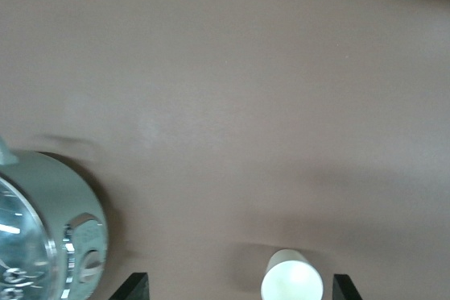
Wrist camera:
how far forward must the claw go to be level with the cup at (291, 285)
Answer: Measured along the approach axis, the fingertips are short of the cup at (291, 285) by 225 millimetres.
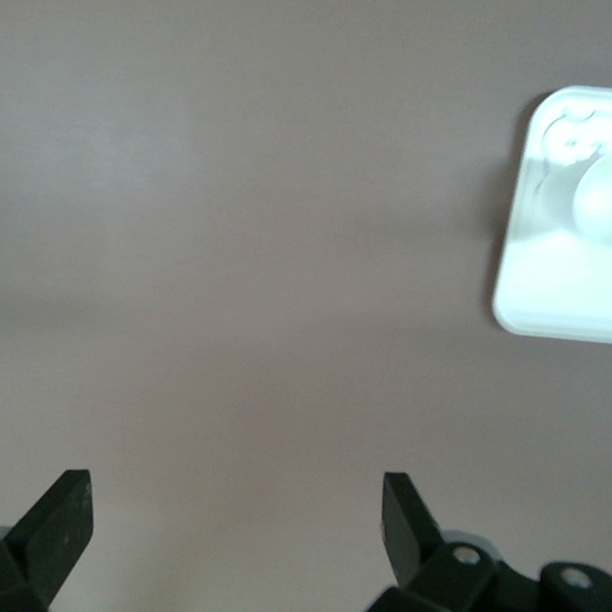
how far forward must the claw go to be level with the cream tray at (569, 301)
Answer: Measured along the approach axis, the fingertips are short of the cream tray at (569, 301) by 309 millimetres.
